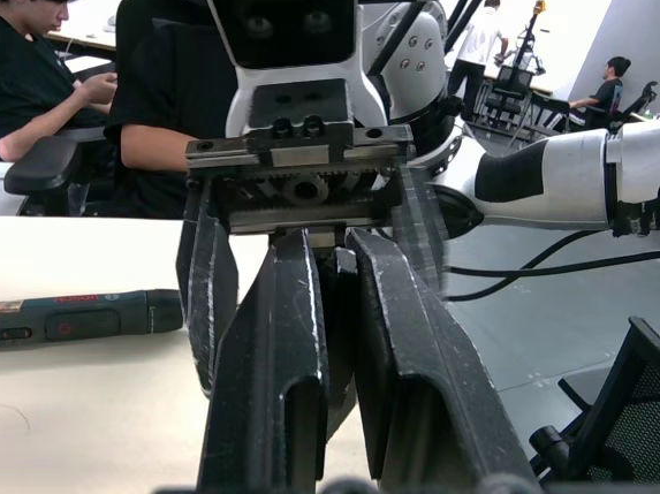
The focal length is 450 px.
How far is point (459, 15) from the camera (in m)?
0.264
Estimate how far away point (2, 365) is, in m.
0.340
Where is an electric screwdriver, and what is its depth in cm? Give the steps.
Position in the image: (142, 312)
Edges: (69, 295), (73, 340)
Size in the image = sqrt((73 - 69)^2 + (340 - 295)^2) = 45 px
True size ≈ 3.6 cm
Distance from the camera = focal length * true size / size in the image = 450 * 3.6 / 45 = 36.0 cm
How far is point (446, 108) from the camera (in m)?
0.293
